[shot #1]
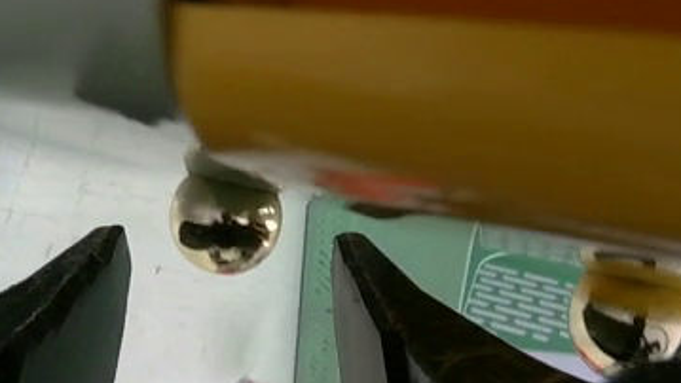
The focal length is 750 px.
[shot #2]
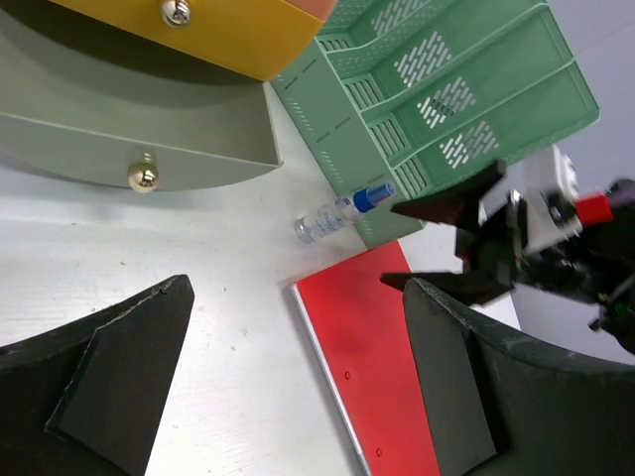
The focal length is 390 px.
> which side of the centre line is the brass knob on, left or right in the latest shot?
Left
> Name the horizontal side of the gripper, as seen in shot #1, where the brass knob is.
Right
